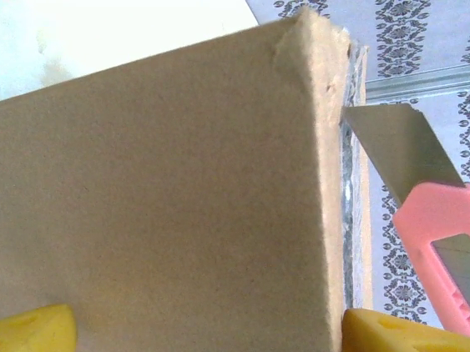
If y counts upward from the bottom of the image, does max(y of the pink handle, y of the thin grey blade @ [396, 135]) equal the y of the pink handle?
No

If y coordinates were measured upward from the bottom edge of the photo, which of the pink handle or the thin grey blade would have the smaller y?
The pink handle

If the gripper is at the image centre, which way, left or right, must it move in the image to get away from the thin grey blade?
Left

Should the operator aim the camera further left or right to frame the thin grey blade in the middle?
Right

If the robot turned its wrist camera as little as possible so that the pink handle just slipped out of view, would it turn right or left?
Left

